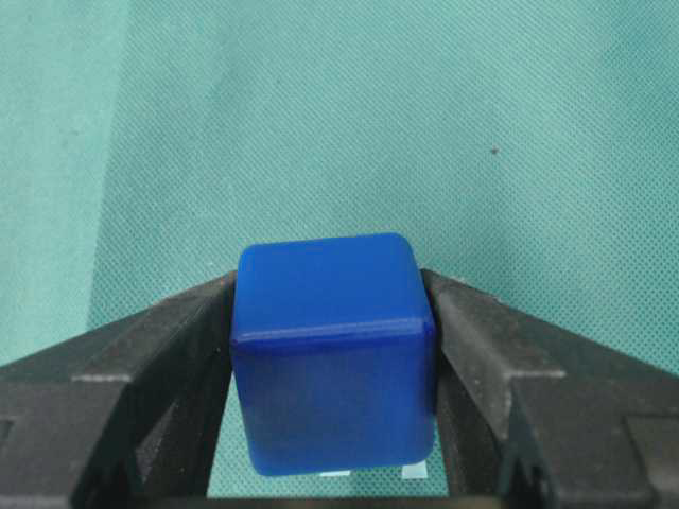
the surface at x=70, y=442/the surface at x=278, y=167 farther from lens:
the surface at x=278, y=167
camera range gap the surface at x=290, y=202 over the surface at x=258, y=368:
10.5 cm
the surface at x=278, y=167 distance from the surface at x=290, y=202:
1.3 cm
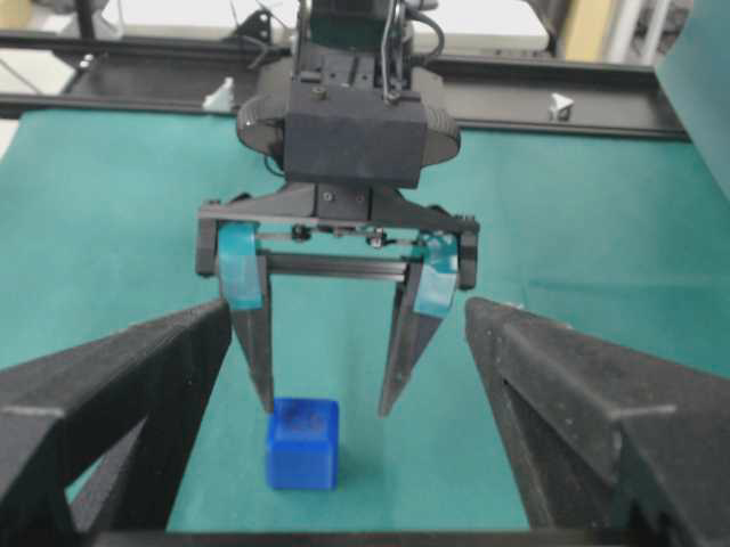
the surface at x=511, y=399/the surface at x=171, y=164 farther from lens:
the surface at x=171, y=164
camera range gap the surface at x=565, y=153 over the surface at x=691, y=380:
64.4 cm
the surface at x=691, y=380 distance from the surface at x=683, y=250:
58.9 cm
